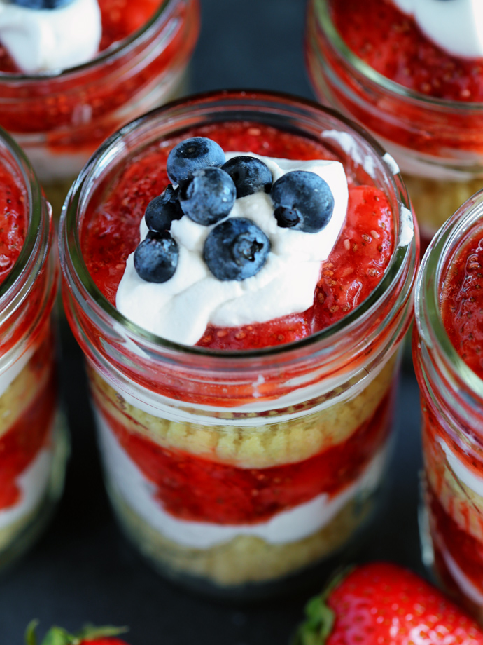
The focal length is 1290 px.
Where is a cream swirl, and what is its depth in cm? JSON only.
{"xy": [236, 297], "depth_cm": 27.6}
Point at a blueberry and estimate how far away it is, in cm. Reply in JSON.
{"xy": [236, 249], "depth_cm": 27.1}
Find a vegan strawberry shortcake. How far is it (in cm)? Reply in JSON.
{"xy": [239, 330], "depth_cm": 27.9}
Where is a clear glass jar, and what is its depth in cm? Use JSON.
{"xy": [241, 413], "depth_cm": 28.2}
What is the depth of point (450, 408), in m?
0.279
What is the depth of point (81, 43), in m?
0.340
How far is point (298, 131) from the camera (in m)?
0.322
